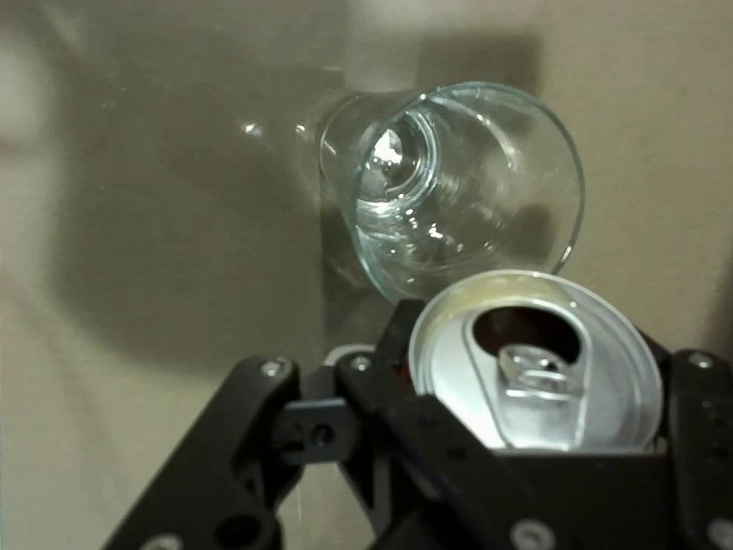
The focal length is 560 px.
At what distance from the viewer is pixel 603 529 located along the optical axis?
0.079 meters

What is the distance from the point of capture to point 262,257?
12.55 inches

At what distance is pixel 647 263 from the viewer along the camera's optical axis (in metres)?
0.362

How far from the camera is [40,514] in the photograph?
13.53 inches

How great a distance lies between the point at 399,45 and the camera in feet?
0.970

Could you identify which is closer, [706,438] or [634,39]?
[706,438]

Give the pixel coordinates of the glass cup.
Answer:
[575,182]

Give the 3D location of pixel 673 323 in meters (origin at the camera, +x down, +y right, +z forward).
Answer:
(0.034, 0.215, 0.381)

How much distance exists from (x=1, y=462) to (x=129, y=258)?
0.143 metres

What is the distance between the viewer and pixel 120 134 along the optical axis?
0.287 meters

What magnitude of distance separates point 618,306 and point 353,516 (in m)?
0.230

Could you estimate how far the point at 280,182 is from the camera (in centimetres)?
30.7

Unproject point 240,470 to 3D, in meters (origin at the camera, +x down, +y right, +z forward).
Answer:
(0.032, -0.021, 0.094)

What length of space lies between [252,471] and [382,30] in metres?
0.254

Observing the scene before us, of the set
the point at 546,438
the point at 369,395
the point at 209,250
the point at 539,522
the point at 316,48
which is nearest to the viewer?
the point at 539,522

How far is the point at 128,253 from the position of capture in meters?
0.306

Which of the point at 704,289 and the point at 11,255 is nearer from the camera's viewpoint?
the point at 11,255

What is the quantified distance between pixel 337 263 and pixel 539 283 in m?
0.181
